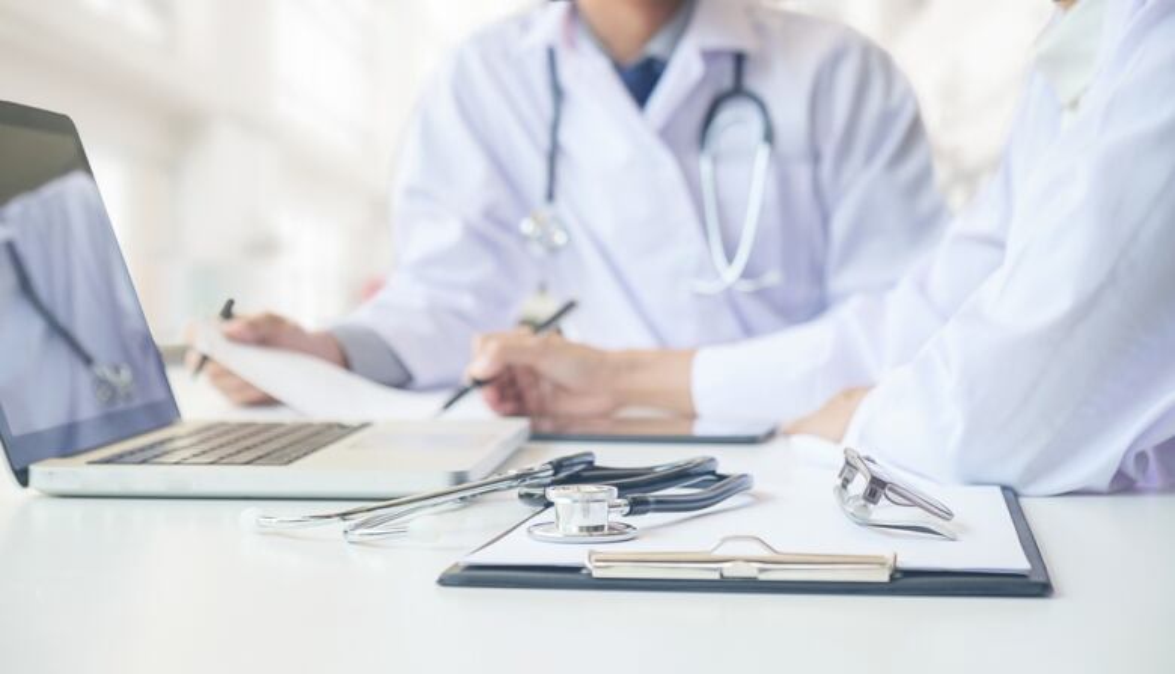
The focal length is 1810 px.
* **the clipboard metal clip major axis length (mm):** 109
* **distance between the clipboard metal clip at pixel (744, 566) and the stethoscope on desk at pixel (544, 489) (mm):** 140
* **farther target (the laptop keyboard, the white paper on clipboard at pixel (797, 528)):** laptop keyboard
